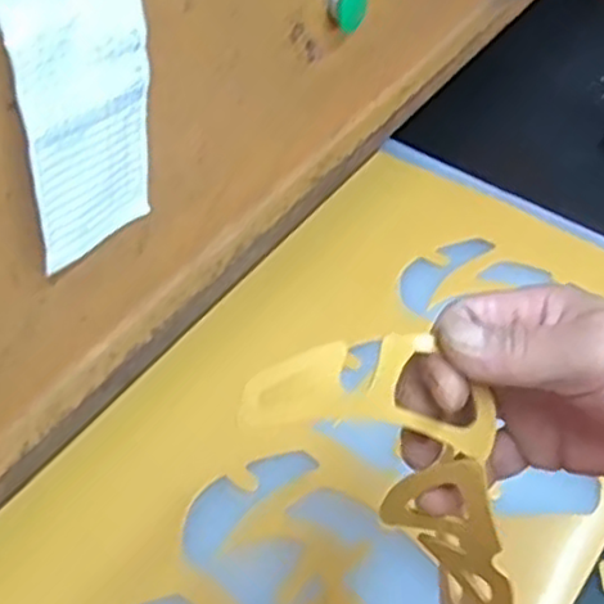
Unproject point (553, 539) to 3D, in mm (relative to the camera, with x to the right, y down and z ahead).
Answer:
(165, 155, 554)

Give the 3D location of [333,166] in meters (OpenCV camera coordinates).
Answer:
(0.028, -0.122, 0.753)

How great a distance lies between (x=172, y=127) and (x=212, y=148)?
5.4 cm

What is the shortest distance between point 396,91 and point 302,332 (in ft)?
0.81

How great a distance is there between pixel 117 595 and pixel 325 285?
348mm

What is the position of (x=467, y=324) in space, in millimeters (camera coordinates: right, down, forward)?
(68, 9, 348)

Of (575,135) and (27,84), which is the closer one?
(27,84)

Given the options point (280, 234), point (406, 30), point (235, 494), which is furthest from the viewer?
point (406, 30)

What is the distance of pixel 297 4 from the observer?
63.9 cm

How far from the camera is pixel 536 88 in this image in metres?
0.91

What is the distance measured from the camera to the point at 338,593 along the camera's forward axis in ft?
1.80

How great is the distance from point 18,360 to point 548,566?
0.37 m

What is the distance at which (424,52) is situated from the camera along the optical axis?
811 millimetres

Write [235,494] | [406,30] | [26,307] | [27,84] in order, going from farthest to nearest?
[406,30]
[235,494]
[26,307]
[27,84]

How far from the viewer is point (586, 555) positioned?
1.802 ft

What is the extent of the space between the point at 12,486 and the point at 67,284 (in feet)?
0.45

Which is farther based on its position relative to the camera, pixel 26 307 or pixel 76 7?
pixel 26 307

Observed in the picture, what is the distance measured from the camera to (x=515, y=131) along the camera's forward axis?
2.917 feet

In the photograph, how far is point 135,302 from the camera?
2.069 ft

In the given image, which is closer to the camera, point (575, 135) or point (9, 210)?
point (9, 210)

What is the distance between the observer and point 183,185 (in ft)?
2.04

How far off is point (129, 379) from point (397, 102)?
0.38 metres

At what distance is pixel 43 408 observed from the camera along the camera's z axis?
581 mm
